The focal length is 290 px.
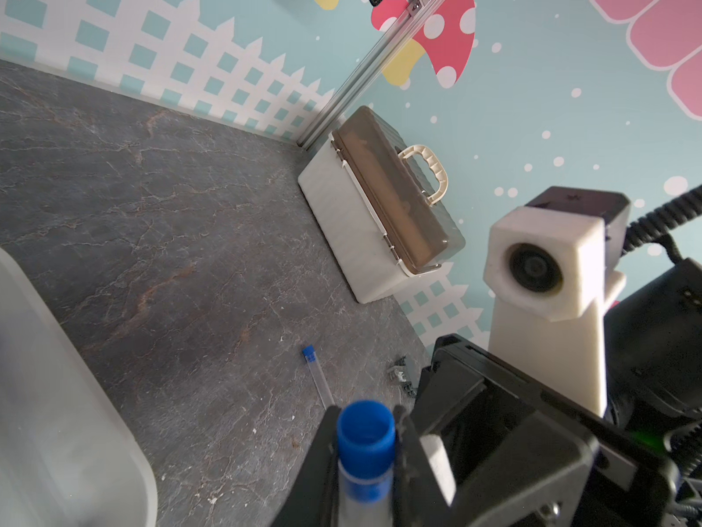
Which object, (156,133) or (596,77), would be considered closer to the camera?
(156,133)

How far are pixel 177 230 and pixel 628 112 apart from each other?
75.3cm

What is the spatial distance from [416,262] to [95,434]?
0.442 meters

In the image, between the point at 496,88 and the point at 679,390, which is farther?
the point at 496,88

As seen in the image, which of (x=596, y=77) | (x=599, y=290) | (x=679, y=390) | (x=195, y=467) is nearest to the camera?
(x=599, y=290)

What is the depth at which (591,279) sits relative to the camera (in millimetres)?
95

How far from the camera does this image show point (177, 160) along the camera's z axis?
438 millimetres

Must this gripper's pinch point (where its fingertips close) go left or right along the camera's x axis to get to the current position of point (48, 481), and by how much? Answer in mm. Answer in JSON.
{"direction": "left", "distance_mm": 204}

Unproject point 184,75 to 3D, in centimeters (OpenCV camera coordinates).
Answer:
(-27.9, -29.7, 50.0)

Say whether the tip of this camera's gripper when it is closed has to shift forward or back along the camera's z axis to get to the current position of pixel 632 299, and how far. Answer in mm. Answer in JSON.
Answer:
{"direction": "forward", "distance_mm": 69}

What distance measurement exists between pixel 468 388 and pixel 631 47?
0.693m

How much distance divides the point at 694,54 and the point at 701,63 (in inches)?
0.71

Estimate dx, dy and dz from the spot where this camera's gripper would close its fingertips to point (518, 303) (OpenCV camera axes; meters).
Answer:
(0.061, -0.034, 0.015)

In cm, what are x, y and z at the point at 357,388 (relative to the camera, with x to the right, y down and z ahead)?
(1.2, 18.3, 46.8)

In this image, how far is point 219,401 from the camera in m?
0.312

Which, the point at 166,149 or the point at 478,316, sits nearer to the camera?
the point at 166,149

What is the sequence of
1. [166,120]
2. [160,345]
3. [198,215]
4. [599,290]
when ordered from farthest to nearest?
1. [166,120]
2. [198,215]
3. [160,345]
4. [599,290]

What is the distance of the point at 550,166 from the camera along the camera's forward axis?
0.565m

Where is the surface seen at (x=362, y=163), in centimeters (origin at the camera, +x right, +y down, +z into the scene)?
(2.4, -18.3, 56.6)

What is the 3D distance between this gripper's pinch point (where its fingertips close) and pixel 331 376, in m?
0.363

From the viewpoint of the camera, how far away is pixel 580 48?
51.7cm

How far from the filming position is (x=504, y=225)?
10.6 centimetres

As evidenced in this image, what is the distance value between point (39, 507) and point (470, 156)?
734mm

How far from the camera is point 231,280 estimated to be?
0.400 m

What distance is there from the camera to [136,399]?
265 millimetres

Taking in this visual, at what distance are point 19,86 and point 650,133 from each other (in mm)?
897

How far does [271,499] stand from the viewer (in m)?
0.299
